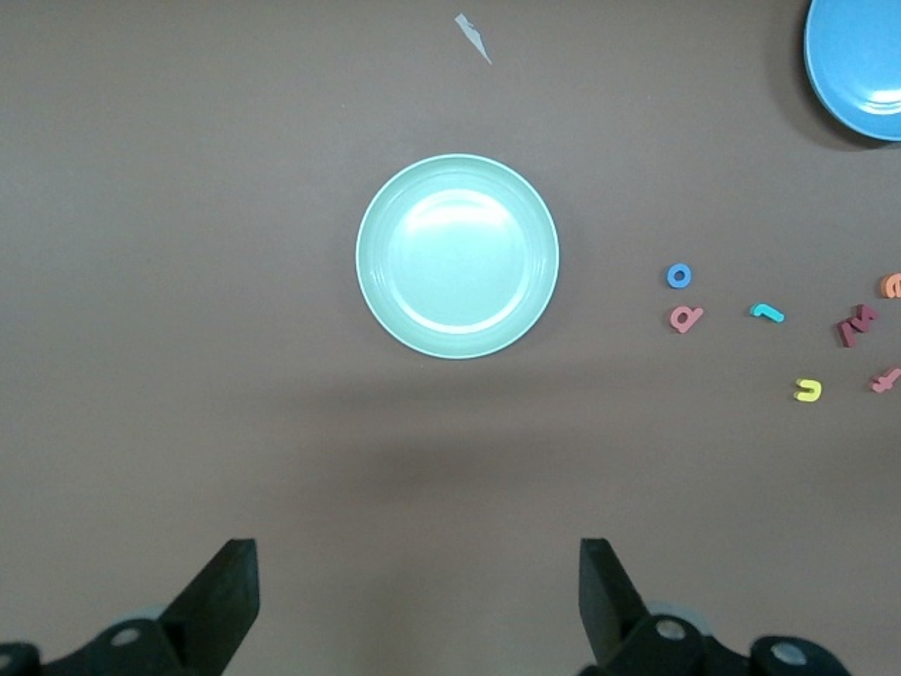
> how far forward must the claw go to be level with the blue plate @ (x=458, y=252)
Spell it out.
sixteen inches
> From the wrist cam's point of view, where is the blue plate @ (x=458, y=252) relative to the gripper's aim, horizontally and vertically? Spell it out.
one inch to the right / five inches up
